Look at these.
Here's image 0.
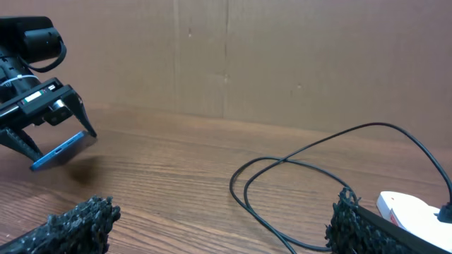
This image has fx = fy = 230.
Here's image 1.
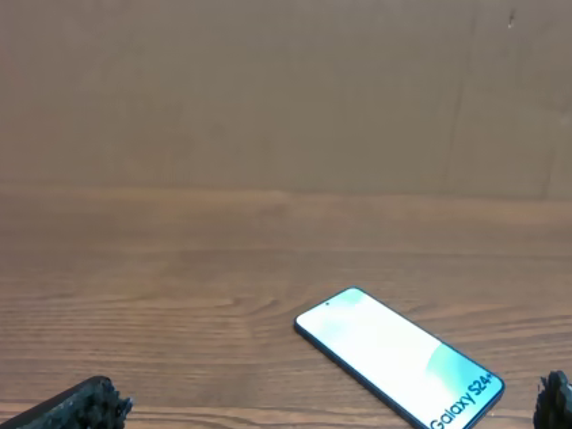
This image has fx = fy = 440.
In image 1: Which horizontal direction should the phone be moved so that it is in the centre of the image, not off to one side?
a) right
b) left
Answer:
b
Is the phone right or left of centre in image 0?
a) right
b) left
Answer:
b
